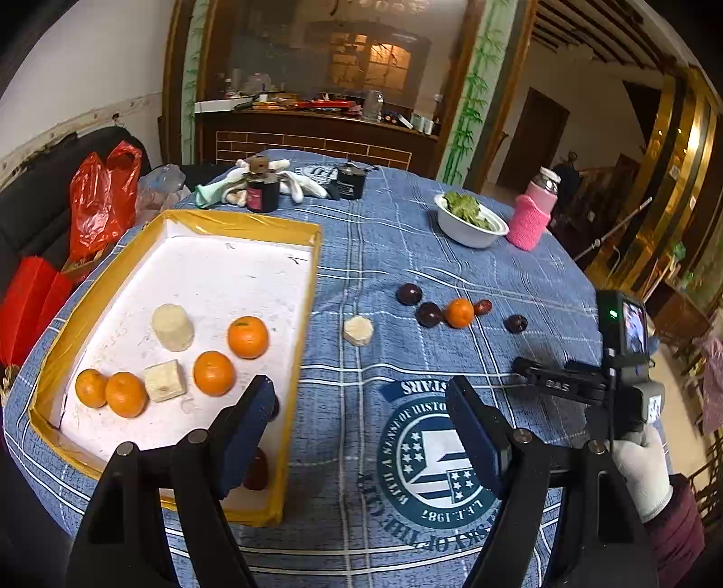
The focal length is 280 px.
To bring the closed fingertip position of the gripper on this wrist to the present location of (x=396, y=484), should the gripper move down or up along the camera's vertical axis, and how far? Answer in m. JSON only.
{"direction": "down", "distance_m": 0.094}

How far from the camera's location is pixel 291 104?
1.02 metres

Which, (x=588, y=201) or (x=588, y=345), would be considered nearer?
(x=588, y=345)

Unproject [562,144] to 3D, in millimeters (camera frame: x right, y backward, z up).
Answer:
(3455, -3199, 2732)

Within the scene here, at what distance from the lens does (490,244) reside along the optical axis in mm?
454

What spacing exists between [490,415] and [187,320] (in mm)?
234

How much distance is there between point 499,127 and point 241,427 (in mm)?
1453

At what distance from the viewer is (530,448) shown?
0.06 metres

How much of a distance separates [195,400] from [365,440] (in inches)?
5.36

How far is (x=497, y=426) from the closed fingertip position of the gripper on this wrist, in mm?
71

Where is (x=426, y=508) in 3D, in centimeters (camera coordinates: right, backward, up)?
(4.8, -15.8, -14.7)

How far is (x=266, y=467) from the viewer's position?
0.505 feet

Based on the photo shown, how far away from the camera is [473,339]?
0.30m

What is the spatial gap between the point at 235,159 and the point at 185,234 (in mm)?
1105

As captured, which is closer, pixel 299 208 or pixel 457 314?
pixel 457 314

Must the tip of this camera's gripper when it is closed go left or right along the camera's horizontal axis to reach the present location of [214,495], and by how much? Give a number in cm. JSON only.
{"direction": "left", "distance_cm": 3.7}

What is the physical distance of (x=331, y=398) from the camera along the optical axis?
21.8 cm

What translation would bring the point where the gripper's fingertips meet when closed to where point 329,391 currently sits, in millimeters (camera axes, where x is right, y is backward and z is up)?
(-26, -92, -37)

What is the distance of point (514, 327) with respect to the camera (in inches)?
12.27

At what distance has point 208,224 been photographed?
0.32 m

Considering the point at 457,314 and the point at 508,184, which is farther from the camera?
the point at 508,184

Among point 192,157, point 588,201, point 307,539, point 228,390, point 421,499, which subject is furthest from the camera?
point 588,201

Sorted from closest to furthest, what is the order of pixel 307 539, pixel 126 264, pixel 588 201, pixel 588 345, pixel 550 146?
1. pixel 307 539
2. pixel 126 264
3. pixel 588 345
4. pixel 588 201
5. pixel 550 146

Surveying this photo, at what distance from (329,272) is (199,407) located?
216 millimetres

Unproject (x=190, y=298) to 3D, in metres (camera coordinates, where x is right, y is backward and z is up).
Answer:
(-0.179, -0.254, 0.006)

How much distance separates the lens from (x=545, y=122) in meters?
3.11

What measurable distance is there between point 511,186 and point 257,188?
488.4 centimetres
